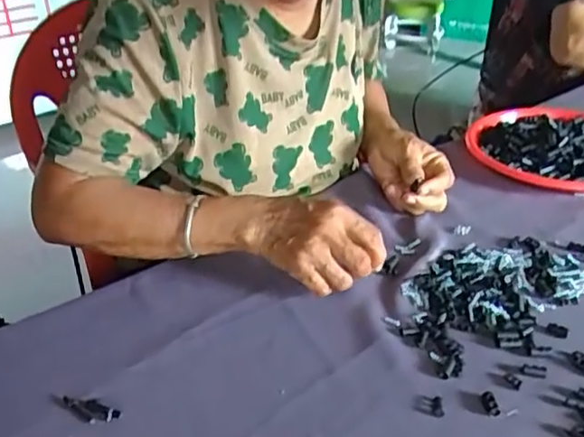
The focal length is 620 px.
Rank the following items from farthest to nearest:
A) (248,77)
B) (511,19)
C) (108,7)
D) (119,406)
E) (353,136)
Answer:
(511,19) > (353,136) > (248,77) > (108,7) > (119,406)

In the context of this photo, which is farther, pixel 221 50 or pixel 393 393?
pixel 221 50

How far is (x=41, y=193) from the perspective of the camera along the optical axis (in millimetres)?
633

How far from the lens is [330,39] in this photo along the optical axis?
0.709 metres

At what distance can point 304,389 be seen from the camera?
0.499 metres

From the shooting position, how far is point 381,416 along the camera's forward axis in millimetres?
471

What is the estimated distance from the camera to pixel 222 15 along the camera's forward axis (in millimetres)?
623

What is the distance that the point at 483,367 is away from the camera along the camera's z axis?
51.1cm

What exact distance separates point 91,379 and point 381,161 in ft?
1.452

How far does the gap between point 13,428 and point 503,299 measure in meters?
0.433

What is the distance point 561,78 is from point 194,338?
976 millimetres

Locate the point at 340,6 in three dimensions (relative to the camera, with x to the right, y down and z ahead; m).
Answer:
(0.055, -0.242, 0.718)

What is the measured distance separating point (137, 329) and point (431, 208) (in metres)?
0.352

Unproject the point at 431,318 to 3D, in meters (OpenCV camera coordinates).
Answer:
(0.126, 0.090, 0.564)

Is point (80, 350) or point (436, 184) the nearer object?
point (80, 350)

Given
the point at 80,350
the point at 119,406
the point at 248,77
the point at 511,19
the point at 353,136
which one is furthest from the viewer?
the point at 511,19

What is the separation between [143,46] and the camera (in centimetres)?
60.1

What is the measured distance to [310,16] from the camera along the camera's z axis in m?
0.701

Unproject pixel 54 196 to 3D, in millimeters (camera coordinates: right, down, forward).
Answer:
(-239, -22, 624)

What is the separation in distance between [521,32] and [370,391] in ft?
3.368

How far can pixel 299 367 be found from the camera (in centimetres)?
51.7

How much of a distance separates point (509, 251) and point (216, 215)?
30.4 cm

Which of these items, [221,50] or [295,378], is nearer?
[295,378]
